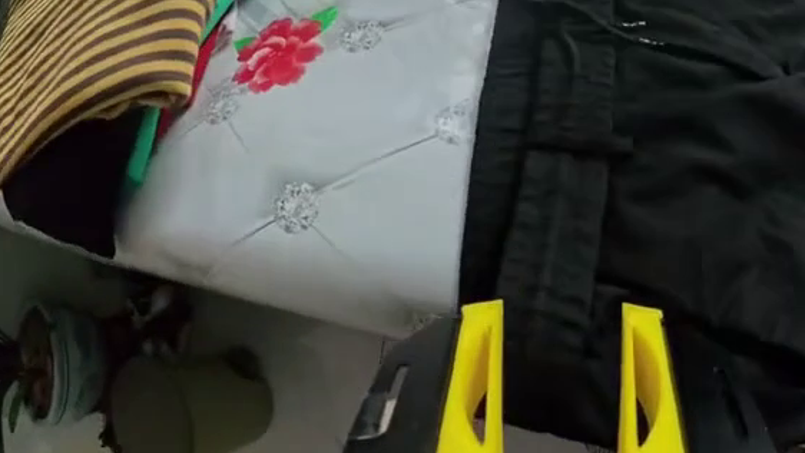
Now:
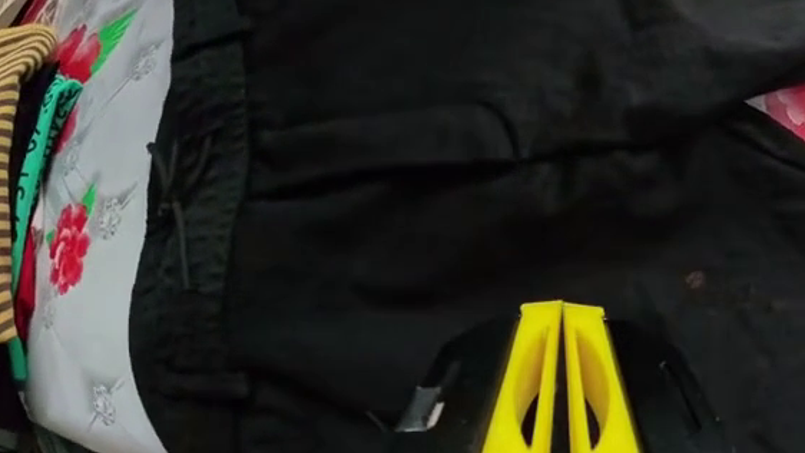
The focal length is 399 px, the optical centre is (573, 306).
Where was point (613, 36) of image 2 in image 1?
out of view
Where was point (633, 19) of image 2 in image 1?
out of view
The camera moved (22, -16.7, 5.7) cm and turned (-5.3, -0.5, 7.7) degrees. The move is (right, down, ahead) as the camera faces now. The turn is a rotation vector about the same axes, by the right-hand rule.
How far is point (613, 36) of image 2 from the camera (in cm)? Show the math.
In image 1: out of view, so can't triangulate
Estimated depth ~ 26.8 cm
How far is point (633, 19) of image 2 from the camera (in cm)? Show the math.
In image 1: out of view, so can't triangulate
Estimated depth ~ 27.0 cm
